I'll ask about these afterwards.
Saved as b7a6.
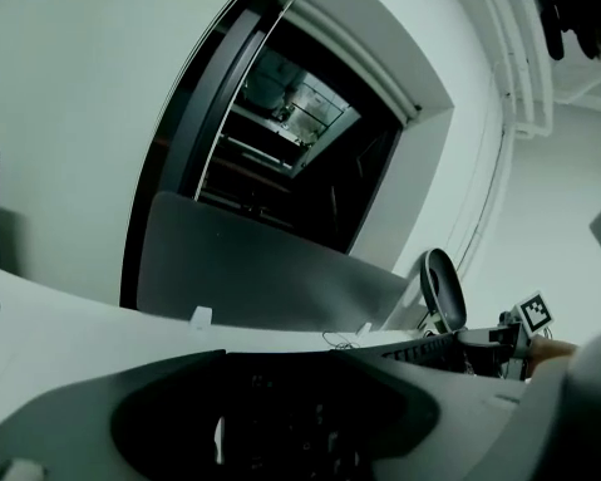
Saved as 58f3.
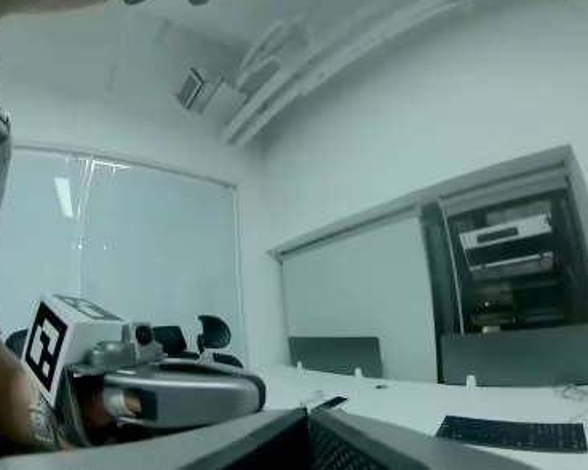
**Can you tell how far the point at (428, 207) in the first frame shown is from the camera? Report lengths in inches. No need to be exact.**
28 inches.

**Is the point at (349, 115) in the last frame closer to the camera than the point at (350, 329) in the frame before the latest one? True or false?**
False.

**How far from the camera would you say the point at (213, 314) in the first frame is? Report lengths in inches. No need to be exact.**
14 inches.

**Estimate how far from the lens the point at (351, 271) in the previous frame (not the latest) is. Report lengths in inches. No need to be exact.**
19 inches.

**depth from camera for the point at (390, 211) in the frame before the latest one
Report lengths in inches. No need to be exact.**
31 inches.

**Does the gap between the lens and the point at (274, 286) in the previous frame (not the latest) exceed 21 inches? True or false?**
False.

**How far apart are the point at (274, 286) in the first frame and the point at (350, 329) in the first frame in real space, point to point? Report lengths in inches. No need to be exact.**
15 inches.

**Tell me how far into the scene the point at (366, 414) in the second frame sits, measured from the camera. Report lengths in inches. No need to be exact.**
29 inches.

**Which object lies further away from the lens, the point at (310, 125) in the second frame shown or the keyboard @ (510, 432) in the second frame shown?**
The point at (310, 125) in the second frame shown.

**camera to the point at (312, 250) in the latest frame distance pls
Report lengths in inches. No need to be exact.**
77 inches.

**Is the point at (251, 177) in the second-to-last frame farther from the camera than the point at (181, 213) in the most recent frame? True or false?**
False.

